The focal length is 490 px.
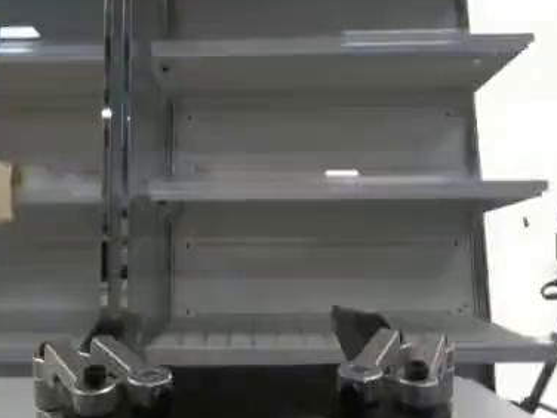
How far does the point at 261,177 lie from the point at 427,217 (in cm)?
50.5

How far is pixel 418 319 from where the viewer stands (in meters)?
1.394

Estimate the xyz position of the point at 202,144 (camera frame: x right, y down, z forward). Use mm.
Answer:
(-239, -197, 1502)

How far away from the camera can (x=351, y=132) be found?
1535 millimetres

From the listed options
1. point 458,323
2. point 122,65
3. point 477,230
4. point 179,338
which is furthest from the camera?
point 477,230

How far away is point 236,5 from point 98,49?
58.3 cm

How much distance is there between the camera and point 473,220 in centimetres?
150.6

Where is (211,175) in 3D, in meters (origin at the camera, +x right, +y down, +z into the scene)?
(-0.211, -0.101, 1.495)

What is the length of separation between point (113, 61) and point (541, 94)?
1291 mm

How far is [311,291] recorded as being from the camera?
1468 mm

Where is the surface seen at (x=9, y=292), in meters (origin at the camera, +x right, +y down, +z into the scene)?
(-0.815, 0.253, 1.401)

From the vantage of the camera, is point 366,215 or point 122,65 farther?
point 366,215

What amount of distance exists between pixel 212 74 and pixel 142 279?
0.565 m

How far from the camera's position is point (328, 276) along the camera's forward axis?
58.02 inches

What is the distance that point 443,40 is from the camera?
46.59 inches

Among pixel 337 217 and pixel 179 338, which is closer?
pixel 179 338

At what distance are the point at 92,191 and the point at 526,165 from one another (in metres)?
1.270

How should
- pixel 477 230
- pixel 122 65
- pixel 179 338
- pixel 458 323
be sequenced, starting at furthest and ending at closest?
pixel 477 230
pixel 458 323
pixel 179 338
pixel 122 65

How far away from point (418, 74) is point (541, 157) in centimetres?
52.3

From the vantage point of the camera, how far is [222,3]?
1.550 metres

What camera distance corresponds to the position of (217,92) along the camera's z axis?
4.739ft

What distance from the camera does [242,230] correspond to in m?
1.466
